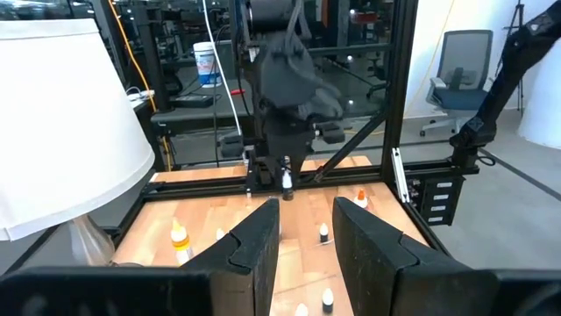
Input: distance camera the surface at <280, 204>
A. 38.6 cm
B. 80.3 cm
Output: B
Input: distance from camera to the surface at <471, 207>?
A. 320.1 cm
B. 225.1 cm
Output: B
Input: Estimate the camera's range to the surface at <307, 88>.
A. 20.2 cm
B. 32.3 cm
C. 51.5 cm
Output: B
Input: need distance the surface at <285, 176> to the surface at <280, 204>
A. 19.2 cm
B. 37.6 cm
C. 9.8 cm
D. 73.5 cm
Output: B
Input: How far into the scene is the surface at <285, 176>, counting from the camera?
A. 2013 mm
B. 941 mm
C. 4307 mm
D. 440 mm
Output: D
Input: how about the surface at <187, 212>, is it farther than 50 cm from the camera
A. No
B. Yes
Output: B
